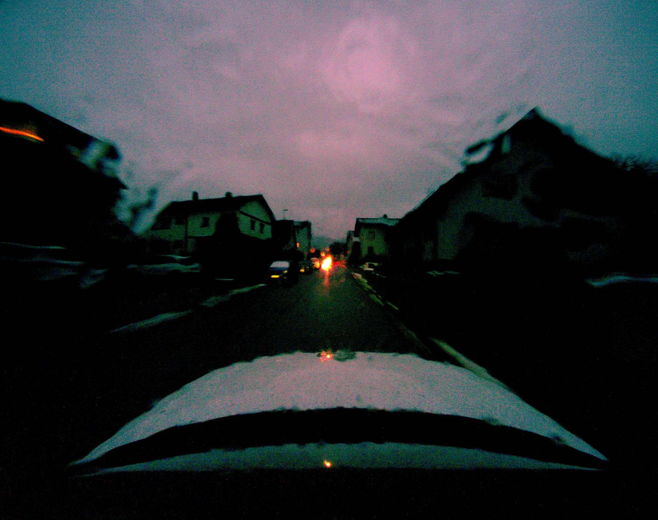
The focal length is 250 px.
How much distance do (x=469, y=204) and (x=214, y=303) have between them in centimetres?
1409

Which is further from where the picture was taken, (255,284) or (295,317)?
(255,284)

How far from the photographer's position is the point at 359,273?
2263 centimetres

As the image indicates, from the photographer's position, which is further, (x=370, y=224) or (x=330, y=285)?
(x=370, y=224)

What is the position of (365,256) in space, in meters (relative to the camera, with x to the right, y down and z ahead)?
(5.09, -0.34, 38.78)

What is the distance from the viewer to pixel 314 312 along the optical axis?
720 cm

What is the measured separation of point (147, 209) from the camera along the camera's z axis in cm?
2918

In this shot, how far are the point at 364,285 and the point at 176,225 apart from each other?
25555 millimetres

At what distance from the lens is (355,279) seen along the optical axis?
19.0 m

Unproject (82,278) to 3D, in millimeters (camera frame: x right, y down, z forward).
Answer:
(-8056, 639, 7910)

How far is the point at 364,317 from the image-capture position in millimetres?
6575

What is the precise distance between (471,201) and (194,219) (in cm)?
2734

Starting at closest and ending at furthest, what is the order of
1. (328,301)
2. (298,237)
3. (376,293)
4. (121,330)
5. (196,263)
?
(121,330)
(328,301)
(376,293)
(196,263)
(298,237)

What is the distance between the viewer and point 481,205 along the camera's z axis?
14.3 m

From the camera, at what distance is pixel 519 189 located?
47.0 ft

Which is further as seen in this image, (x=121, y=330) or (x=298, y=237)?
(x=298, y=237)

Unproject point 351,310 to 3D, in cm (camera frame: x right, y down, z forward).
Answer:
(54, 155, 743)

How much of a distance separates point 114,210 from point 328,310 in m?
16.7

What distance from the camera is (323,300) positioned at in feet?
30.4

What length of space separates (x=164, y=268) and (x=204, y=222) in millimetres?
16329

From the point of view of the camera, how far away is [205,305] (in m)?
8.63

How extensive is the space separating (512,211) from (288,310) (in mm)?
14078

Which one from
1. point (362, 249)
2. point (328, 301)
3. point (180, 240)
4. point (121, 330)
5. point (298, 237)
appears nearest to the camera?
point (121, 330)
